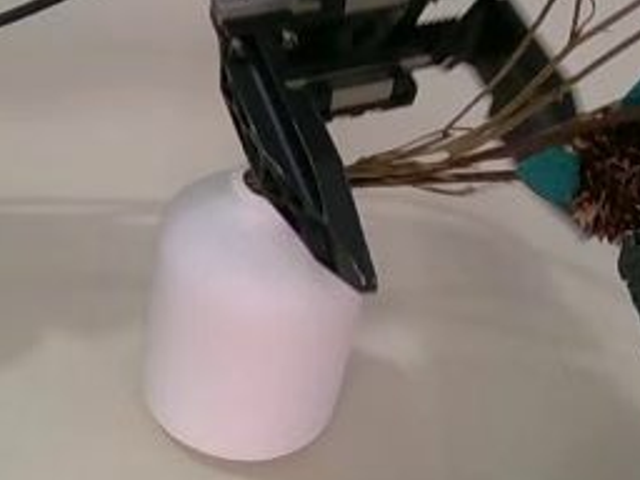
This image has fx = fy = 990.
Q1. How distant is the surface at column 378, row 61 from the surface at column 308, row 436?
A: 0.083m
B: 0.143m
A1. B

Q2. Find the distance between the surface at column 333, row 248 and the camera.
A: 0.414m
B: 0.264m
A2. B

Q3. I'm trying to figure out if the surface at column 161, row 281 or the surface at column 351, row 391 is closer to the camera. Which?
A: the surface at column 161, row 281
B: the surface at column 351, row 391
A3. A

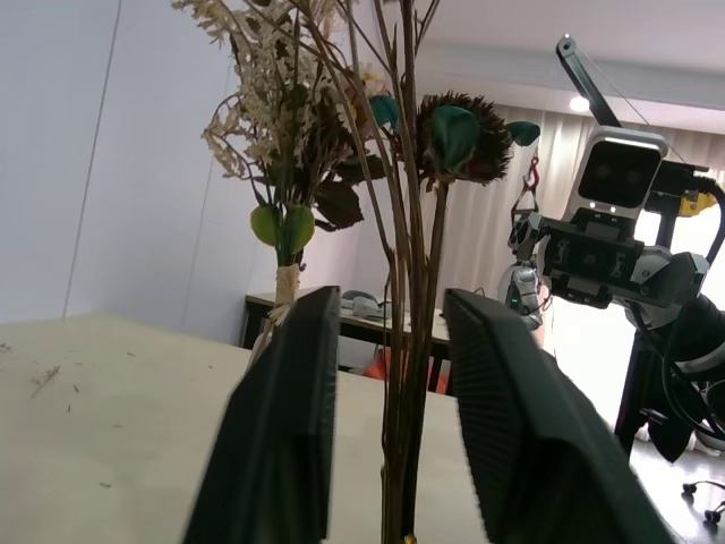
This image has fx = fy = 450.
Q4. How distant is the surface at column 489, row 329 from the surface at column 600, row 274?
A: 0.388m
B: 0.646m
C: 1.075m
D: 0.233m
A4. D

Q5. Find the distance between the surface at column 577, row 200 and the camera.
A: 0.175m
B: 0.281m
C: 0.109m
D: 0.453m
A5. B

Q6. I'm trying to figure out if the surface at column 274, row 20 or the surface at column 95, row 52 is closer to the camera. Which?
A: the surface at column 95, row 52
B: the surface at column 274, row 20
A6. B

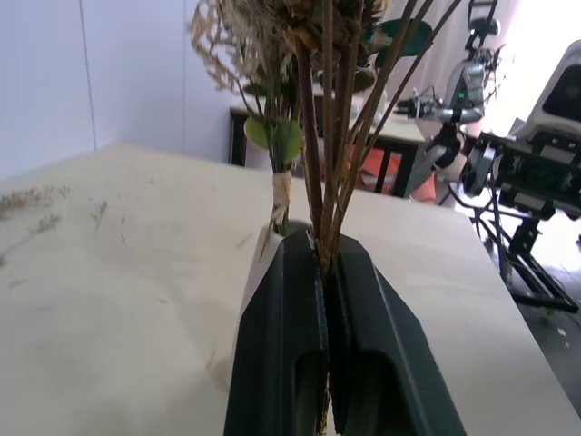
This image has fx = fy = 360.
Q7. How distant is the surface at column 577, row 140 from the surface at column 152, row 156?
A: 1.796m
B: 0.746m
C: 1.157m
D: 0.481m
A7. B

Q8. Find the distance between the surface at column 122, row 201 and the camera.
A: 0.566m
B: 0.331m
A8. A

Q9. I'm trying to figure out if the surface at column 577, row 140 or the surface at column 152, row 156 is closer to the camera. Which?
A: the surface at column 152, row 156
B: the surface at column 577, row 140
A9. B

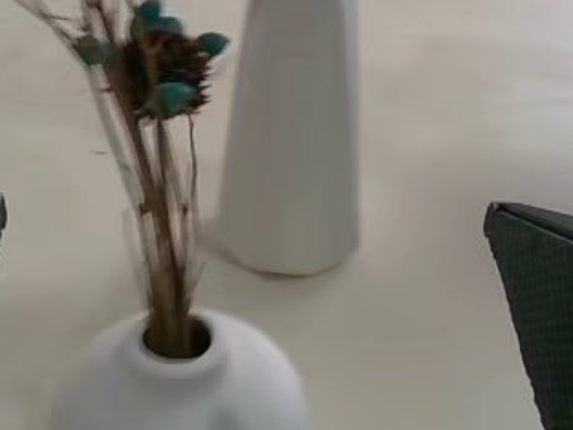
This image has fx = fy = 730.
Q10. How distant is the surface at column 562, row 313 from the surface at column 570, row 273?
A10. 0.005m.

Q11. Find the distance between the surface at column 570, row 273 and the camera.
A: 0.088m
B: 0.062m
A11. A

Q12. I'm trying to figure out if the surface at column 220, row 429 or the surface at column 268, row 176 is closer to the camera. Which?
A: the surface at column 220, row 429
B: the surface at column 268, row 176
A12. A

